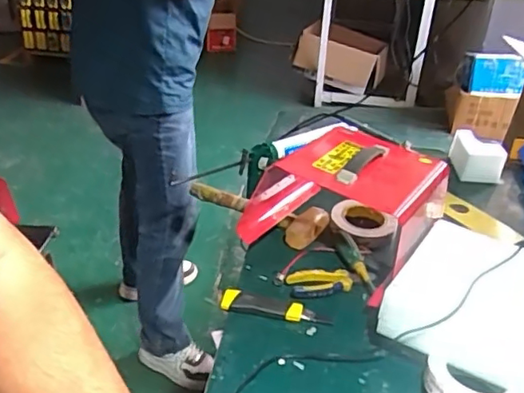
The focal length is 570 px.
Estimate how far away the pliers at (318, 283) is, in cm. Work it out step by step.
Opposite edges: (284, 282), (352, 277)
Actual size across the line of sight ≈ 11.5 cm
Size in the image = √((352 - 284)² + (282 - 277)²) = 68 px
Distance = focal length · actual size / size in the image = 570 · 11.5 / 68 = 96.4 cm
